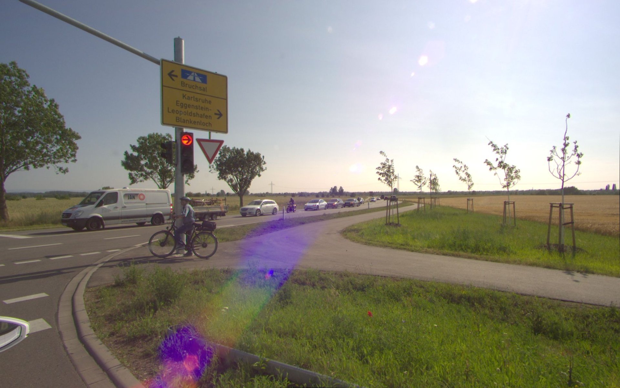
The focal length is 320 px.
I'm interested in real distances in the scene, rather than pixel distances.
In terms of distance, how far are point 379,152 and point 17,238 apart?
63.8 feet

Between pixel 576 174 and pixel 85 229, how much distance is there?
2342 centimetres

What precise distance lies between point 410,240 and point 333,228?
6953 millimetres

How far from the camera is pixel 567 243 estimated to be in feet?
43.6

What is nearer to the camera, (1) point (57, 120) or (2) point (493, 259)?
(2) point (493, 259)

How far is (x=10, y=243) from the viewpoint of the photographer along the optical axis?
1193 centimetres

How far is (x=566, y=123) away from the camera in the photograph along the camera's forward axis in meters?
12.6

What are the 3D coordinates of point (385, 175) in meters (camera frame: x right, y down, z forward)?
(5.06, -1.58, 21.29)

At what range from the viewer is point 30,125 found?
28242mm

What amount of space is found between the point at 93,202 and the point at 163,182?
22382mm

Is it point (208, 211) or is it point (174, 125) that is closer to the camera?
point (174, 125)

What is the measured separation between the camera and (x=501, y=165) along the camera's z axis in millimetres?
21318

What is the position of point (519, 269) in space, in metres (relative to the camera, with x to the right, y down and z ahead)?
(5.65, 1.80, 8.56)

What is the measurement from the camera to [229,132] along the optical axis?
33.4 ft

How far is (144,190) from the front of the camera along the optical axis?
64.6 ft

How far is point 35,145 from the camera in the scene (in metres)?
27.4

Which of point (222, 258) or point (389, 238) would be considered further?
point (389, 238)

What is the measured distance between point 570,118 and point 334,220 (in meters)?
16.2

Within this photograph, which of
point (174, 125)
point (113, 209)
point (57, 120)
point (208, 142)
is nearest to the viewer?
point (174, 125)

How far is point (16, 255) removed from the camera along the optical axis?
9.03m

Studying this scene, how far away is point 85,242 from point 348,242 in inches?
393

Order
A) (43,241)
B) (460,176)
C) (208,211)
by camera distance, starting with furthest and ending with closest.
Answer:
(460,176) → (208,211) → (43,241)

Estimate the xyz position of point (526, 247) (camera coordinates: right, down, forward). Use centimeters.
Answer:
(857, 183, 1256)
